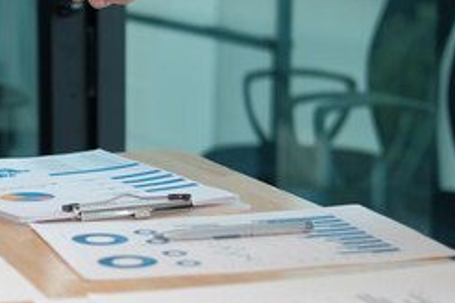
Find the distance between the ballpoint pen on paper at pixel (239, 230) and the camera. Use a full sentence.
In this image, the depth of the ballpoint pen on paper at pixel (239, 230) is roughly 199.2cm.

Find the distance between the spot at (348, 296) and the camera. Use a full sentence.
In this image, the depth of the spot at (348, 296) is roughly 180.3cm.

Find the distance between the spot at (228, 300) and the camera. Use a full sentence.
In this image, the depth of the spot at (228, 300) is roughly 179.9cm.

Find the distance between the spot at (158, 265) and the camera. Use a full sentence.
In this image, the depth of the spot at (158, 265) is roughly 189.9cm.

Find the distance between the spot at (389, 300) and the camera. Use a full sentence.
In this image, the depth of the spot at (389, 300) is roughly 179.4cm.

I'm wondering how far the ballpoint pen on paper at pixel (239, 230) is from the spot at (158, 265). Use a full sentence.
The distance from the spot at (158, 265) to the ballpoint pen on paper at pixel (239, 230) is 12.0cm.

